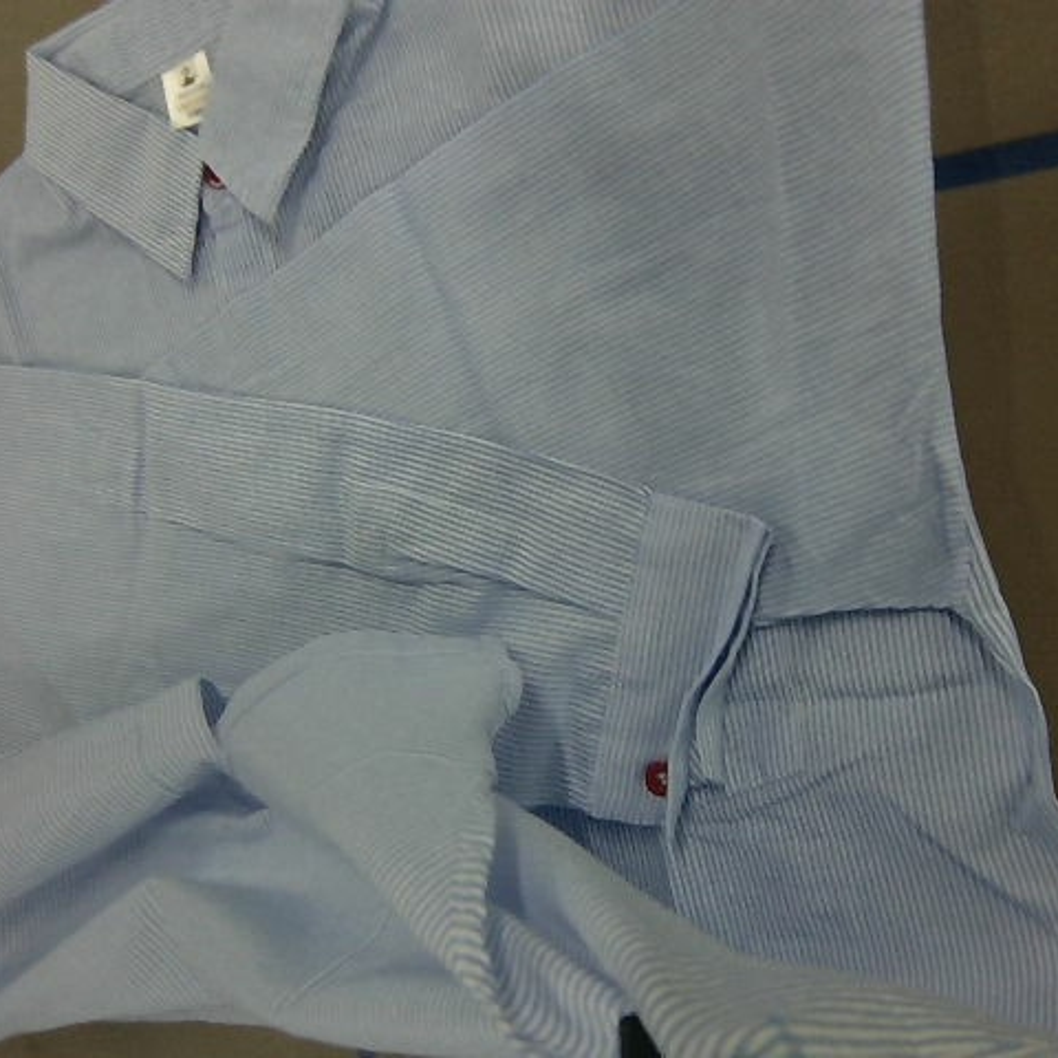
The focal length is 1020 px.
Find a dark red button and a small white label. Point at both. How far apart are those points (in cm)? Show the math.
Dark red button: pixel (657, 772), depth ~ 35.8 cm
Small white label: pixel (186, 82), depth ~ 41.1 cm
Offset across the image ~ 32.5 cm
Depth offset = 41.1 - 35.8 = 5.3 cm
Distance = sqrt(offset across the image**2 + depth offset**2) = sqrt(32.5**2 + 5.3**2) = 32.9 cm
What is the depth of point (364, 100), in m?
0.380
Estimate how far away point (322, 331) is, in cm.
39.8
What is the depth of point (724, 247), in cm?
33.2
